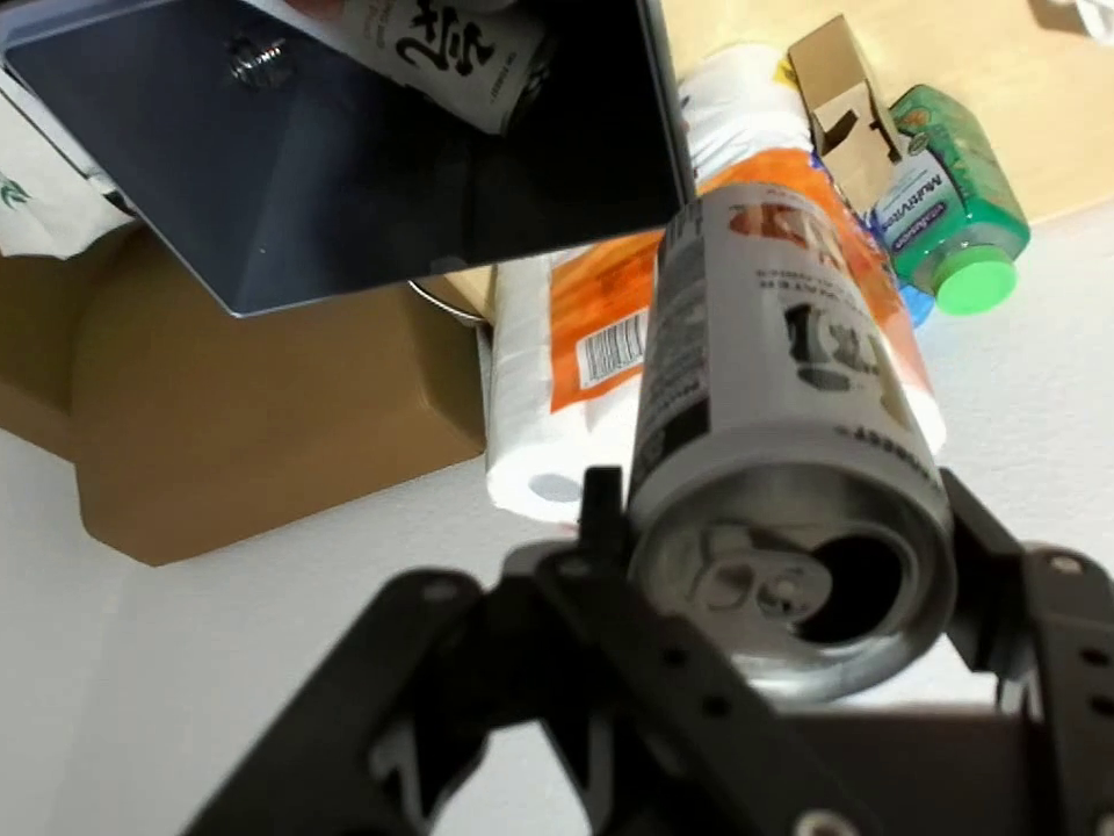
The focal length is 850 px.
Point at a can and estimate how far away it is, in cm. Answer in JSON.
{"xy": [789, 512], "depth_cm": 13.4}
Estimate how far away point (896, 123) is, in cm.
71.4
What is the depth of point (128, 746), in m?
1.12
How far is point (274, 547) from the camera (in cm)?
114.1
